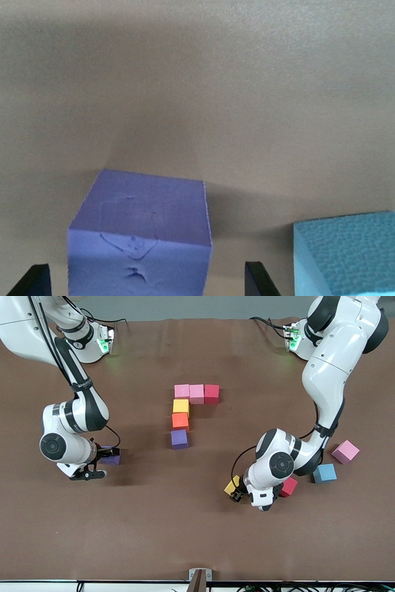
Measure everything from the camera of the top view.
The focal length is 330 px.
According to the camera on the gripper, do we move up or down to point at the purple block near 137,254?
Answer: up
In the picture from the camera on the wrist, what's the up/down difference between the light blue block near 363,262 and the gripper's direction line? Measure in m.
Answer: up 0.005
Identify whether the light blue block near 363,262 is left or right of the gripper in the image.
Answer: right
